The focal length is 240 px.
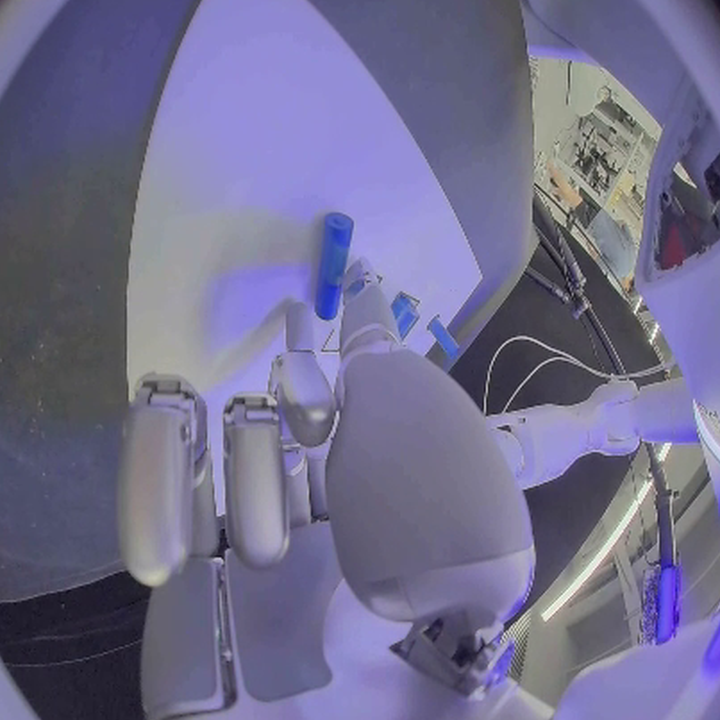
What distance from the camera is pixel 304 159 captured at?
0.286ft

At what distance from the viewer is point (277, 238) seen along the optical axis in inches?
4.03

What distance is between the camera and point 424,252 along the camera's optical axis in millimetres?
189

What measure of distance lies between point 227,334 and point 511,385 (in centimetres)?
75.5

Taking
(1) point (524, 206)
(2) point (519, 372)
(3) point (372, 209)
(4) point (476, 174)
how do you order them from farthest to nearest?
(2) point (519, 372) > (1) point (524, 206) > (4) point (476, 174) > (3) point (372, 209)

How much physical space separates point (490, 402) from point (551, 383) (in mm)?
200

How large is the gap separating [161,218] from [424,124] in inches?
5.30

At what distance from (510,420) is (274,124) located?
1.431ft

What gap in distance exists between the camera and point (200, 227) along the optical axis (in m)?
0.076

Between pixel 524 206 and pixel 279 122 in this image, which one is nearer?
pixel 279 122

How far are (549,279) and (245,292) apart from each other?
0.824 m

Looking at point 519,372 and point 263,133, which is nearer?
point 263,133

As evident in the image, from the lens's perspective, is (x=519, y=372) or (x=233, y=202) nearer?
(x=233, y=202)

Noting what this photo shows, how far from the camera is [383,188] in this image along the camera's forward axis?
0.405ft

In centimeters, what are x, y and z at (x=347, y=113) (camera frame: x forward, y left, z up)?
(8.5, 0.4, 8.6)

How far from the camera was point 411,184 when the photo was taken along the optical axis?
13.5 cm

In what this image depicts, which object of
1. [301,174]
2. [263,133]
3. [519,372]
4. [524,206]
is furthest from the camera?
[519,372]

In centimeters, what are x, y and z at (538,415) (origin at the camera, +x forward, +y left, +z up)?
(34.9, -31.1, -7.3)

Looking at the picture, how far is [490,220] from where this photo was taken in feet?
0.785

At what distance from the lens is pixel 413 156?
121mm

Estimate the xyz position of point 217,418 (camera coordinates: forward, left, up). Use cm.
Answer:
(14.5, 9.8, -3.2)

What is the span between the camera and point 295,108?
0.233ft

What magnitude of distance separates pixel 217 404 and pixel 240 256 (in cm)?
8.4
